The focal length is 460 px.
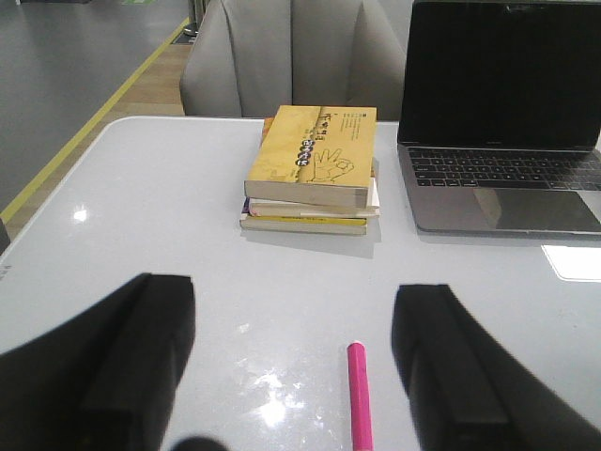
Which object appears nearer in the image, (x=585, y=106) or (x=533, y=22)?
(x=533, y=22)

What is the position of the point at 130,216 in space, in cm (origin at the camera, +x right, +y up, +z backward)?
(-21.3, -1.5, -57.7)

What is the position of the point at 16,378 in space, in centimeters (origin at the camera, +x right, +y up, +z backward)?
(-4.2, -2.6, -6.9)

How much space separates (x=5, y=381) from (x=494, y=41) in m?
0.70

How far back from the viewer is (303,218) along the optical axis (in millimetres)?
551

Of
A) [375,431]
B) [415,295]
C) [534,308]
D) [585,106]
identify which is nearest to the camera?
[415,295]

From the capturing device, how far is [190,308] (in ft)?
0.34

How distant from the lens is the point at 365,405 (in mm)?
368

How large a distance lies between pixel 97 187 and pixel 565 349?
0.58 metres

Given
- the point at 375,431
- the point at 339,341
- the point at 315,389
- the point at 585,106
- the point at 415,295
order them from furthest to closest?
the point at 585,106 > the point at 339,341 > the point at 315,389 > the point at 375,431 > the point at 415,295

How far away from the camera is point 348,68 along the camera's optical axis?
100.5 cm

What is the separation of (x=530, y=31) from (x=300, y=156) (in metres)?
0.36

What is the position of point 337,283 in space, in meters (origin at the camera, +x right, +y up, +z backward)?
(0.039, -0.084, -0.490)

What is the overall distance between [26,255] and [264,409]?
33.1 cm

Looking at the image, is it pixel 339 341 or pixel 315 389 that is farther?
pixel 339 341

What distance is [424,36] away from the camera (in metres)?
0.64

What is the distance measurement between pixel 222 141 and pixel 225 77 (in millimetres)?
290

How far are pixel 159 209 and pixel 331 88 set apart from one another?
0.57m

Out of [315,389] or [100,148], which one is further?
[100,148]

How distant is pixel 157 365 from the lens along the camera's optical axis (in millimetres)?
80

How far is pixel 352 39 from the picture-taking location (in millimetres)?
982

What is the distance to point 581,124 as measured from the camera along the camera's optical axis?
0.69m

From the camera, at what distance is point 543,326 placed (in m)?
0.45
